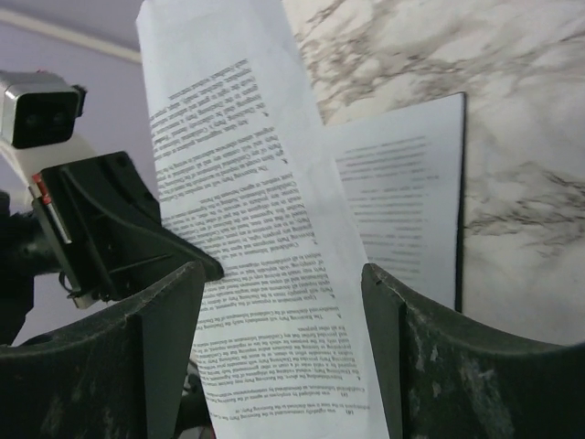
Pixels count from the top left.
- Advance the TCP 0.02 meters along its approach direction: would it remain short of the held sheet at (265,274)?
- yes
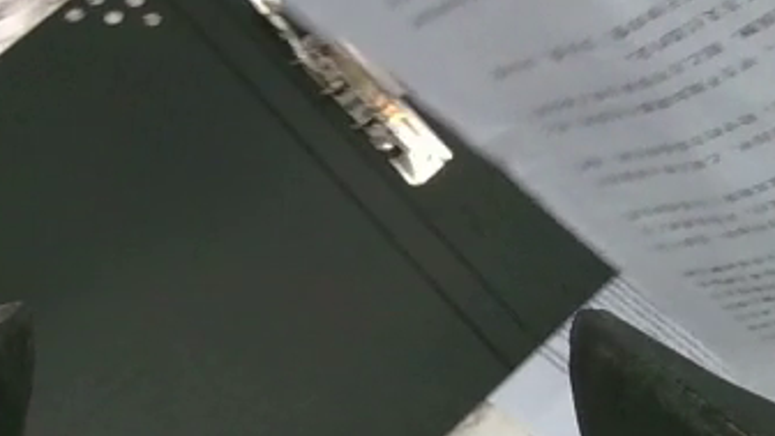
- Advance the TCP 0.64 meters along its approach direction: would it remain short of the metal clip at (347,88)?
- no
